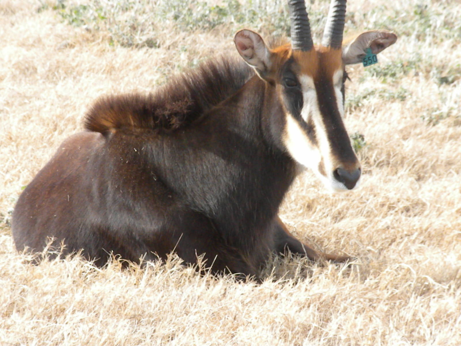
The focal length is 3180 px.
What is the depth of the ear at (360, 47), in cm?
887.0
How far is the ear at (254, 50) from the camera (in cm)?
875.0
